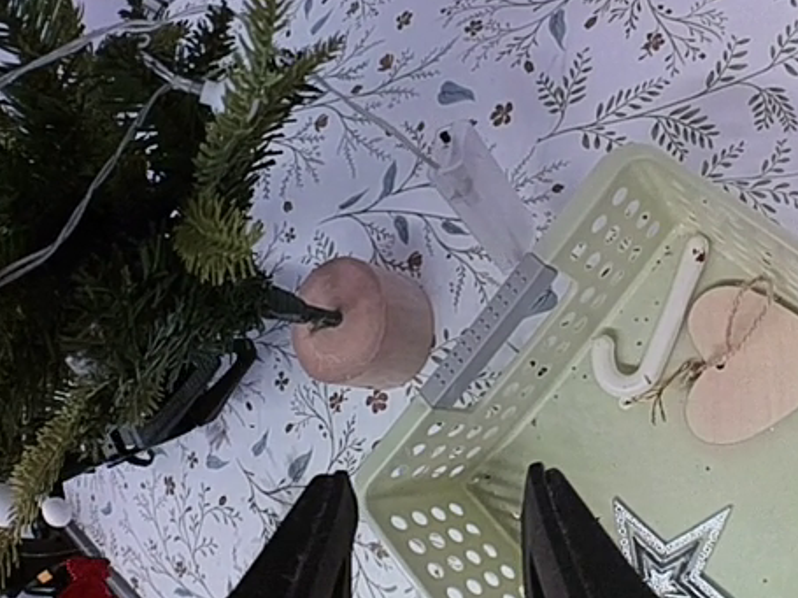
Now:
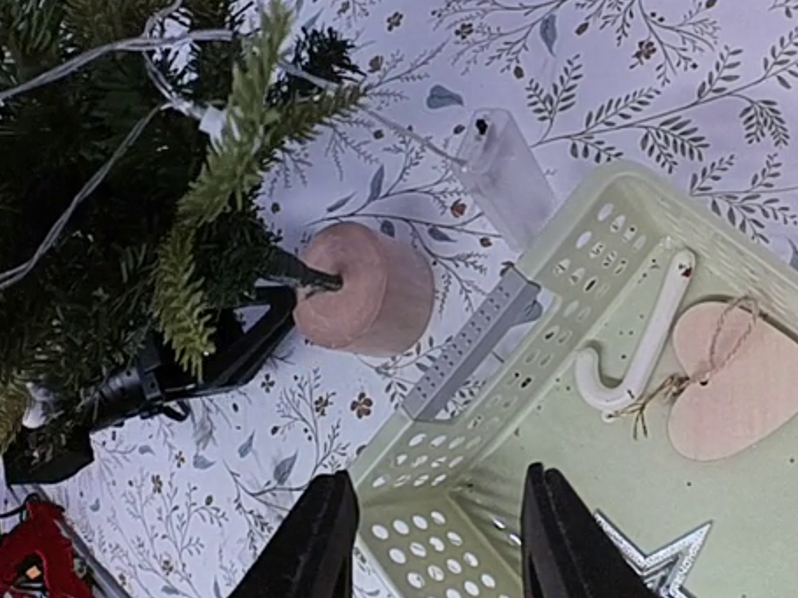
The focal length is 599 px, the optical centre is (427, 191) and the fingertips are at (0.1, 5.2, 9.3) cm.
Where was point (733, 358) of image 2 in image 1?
[749, 341]
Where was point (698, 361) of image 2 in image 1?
[714, 345]
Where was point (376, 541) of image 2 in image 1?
[395, 531]
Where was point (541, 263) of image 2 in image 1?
[557, 248]
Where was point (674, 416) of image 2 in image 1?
[691, 401]
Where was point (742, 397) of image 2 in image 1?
[759, 380]
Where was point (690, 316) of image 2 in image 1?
[705, 300]
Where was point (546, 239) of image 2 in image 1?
[561, 222]
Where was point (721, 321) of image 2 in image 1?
[736, 304]
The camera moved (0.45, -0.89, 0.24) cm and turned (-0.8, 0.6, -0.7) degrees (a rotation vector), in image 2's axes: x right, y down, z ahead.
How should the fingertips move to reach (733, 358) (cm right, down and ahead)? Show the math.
Match in image 1: (749, 341)
Lens distortion: significant, but it mostly cancels in the depth
With the camera's turn undone = (749, 341) rotated by (0.8, -0.6, 0.7) degrees = (738, 335)
Shift in y = 335 - 358 = -23 px
Pixels from centre = 335 - 191 = 144 px
Depth = (focal length · move down - pixels from centre · move ahead) / shift = (599 · (-0.89) - 144 · 0.24) / (-23) = (-533.11 - 34.56) / (-23) = -567.67 / (-23) = 24.7 cm
Right of the camera ≈ 14.3 cm
Down from the camera ≈ 7.8 cm
From the fingertips = (right, down, depth) - fingertips = (14.3, 7.8, 24.7) - (0.1, 5.2, 9.3) = (14.2, 2.6, 15.4) cm
Between the fingers? no
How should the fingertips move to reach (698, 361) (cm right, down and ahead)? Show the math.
Match in image 1: (714, 345)
Lens distortion: significant, but it mostly cancels in the depth
With the camera's turn undone = (714, 345) rotated by (0.8, -0.6, 0.7) degrees = (704, 339)
Shift in y = 339 - 361 = -22 px
Pixels from centre = 339 - 191 = 148 px
Depth = (focal length · move down - pixels from centre · move ahead) / shift = (599 · (-0.89) - 148 · 0.24) / (-22) = (-533.11 - 35.52) / (-22) = -568.63 / (-22) = 25.8 cm
Right of the camera ≈ 13.0 cm
Down from the camera ≈ 8.1 cm
From the fingertips = (right, down, depth) - fingertips = (13.0, 8.1, 25.8) - (0.1, 5.2, 9.3) = (12.9, 2.9, 16.5) cm
Between the fingers? no
